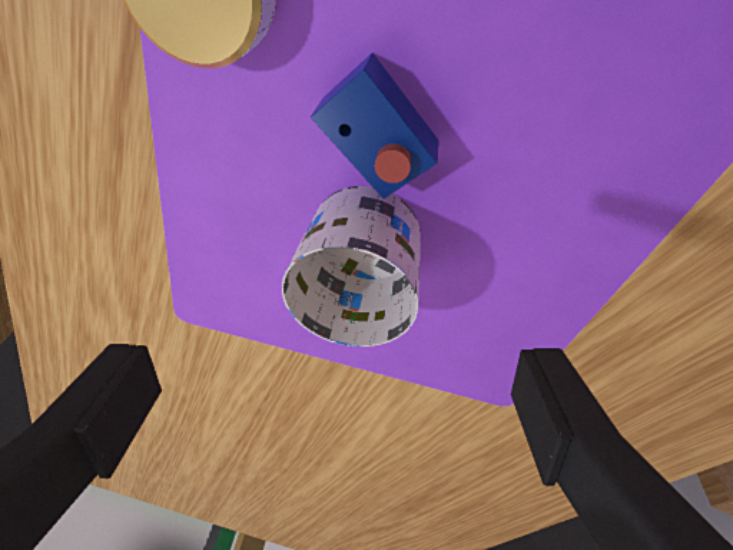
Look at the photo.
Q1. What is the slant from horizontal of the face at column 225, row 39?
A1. 0°

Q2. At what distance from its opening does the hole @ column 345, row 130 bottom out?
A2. 1.3 centimetres

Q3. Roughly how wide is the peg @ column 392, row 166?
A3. 2.3 centimetres

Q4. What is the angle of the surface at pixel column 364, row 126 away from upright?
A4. 90°

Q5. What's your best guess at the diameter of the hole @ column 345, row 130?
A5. 0.9 centimetres

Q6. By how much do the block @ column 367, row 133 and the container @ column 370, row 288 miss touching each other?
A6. 1.2 centimetres

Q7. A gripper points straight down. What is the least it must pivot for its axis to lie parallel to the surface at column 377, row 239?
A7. 2°

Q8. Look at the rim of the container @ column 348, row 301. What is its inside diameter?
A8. 9.7 centimetres

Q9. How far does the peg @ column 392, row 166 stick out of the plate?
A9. 1.0 centimetres

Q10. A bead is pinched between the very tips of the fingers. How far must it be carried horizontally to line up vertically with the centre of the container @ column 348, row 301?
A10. 13.5 centimetres

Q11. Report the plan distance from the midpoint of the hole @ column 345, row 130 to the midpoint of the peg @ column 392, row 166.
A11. 3.7 centimetres

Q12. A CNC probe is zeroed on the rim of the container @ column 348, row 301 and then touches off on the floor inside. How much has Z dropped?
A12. 7.7 centimetres

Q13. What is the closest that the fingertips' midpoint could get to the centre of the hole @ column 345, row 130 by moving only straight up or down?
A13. 4.4 centimetres

